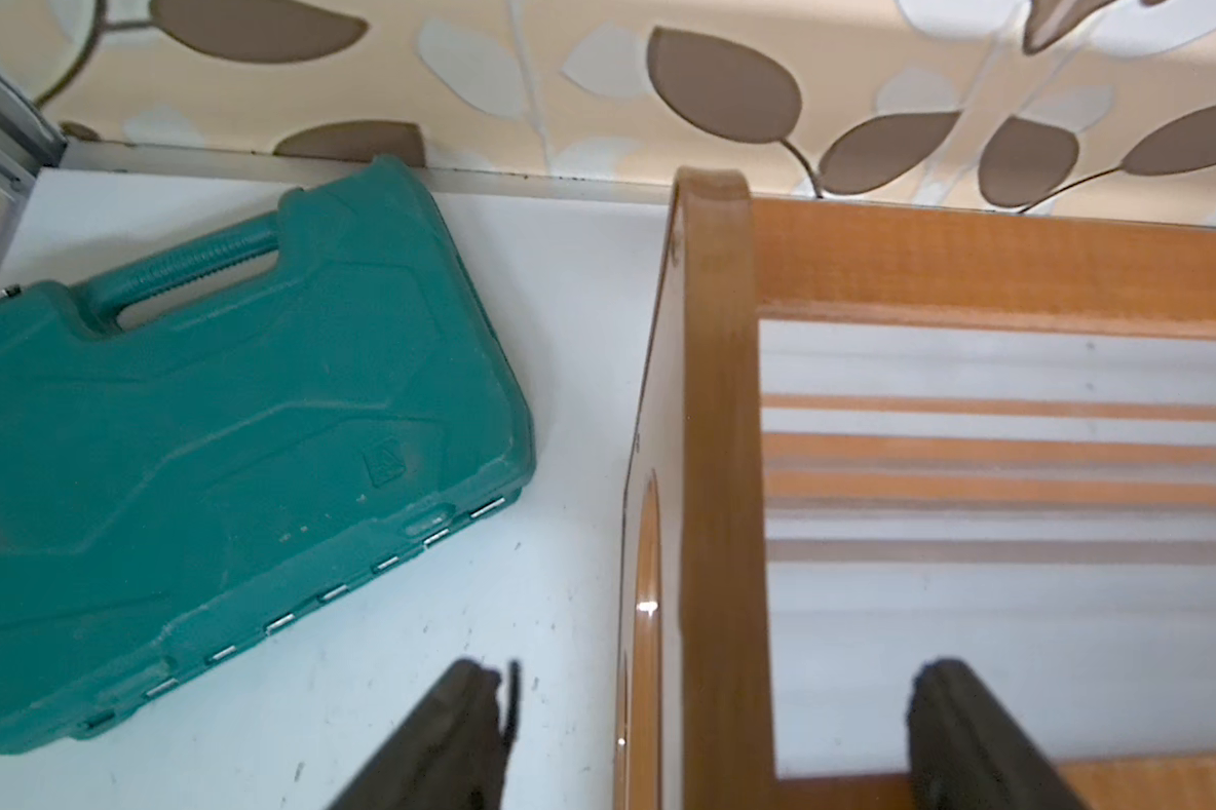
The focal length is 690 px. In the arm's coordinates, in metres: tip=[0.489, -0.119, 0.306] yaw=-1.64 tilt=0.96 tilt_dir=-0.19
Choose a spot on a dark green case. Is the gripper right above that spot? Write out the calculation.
Dark green case: pixel (169, 479)
Where the gripper would land: (712, 694)
Gap right in the picture: about -0.205 m
Gap up in the picture: about 0.079 m
Picture right, in the arm's axes = (cos(yaw), sin(yaw)) = (cos(-1.64), sin(-1.64)) = (-0.069, -0.998)
Picture up, in the arm's axes = (-sin(yaw), cos(yaw)) = (0.998, -0.069)
Move = gap right * picture right + gap up * picture up = -0.205 * (-0.069, -0.998) + 0.079 * (0.998, -0.069) = (0.093, 0.199) m
Goal = tip + move = (0.489, -0.119) + (0.093, 0.199) = (0.582, 0.080) m
Length of the move = sqrt(0.093^2 + 0.199^2) = 0.220 m
Lined up (within 0.02 m)? 0.220 >= 0.02, so no
